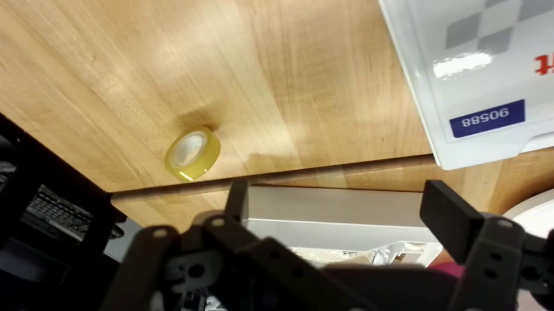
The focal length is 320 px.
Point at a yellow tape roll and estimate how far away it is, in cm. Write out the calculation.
Pixel: (193, 152)
Endpoints: (172, 174), (213, 133)
Apparent span = √((213 − 172)² + (174 − 133)²) = 58 px
True span ≈ 4.4 cm
Distance from the camera = focal length × true span / apparent span = 320 × 4.4 / 58 = 24.3 cm
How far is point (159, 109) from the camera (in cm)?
24.9
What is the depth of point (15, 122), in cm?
27.7
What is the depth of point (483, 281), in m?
0.080
